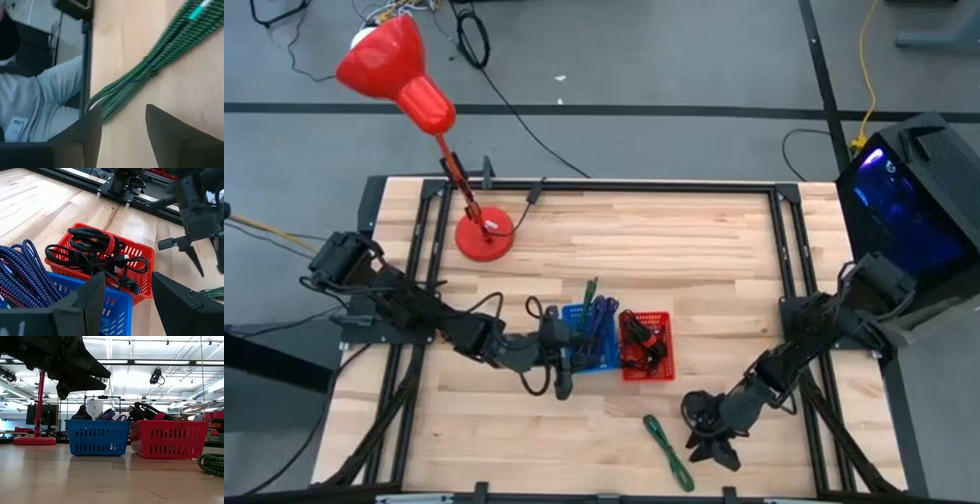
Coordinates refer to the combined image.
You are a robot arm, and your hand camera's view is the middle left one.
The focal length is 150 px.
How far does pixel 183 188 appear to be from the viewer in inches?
11.46

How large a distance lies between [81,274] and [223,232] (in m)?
0.27

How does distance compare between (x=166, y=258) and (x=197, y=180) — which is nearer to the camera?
(x=197, y=180)

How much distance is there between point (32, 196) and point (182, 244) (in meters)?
0.41

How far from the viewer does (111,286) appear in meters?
0.19

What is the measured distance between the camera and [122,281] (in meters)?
0.20

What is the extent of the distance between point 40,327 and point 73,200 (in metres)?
0.48

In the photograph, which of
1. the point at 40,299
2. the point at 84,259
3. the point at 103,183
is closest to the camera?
the point at 40,299

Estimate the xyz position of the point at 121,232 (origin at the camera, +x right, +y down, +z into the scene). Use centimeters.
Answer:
(2.6, -5.3, 40.3)

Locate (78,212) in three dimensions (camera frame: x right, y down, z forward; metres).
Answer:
(-0.094, -0.111, 0.423)

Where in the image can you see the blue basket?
(104, 303)

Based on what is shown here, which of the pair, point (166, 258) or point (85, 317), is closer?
point (85, 317)

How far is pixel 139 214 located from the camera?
514 mm

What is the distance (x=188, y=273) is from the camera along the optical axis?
34.7cm

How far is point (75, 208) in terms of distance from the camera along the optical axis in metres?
0.44

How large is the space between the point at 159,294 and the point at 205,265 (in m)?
0.37

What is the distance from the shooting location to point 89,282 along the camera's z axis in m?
0.09

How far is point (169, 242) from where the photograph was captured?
325 millimetres
